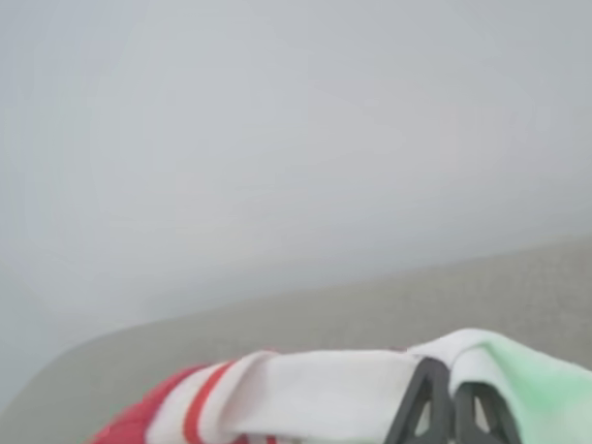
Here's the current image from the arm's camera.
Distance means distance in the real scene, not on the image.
Q1. What distance separates the point at (370, 299) from the point at (479, 152)?
A1. roughly 19.1 cm

Q2. At what distance from the camera does the point at (415, 282) appear?
A2. roughly 39.9 cm

Q3. Is the point at (540, 258) or the point at (84, 124) the nearer one?
A3. the point at (540, 258)

Q4. What's the z-distance of the point at (479, 152) from the camera?
A4. roughly 48.4 cm

Q5. Identify the one closer to the camera: the point at (528, 252) or the point at (370, 299).
A5. the point at (528, 252)

